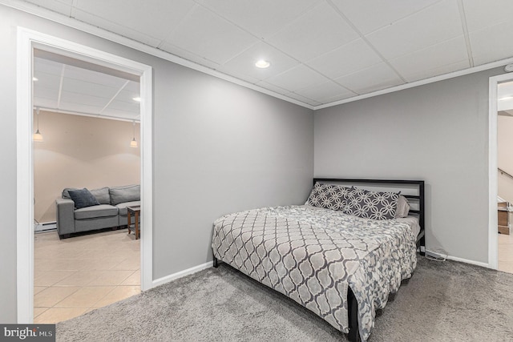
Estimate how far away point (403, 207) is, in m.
2.975
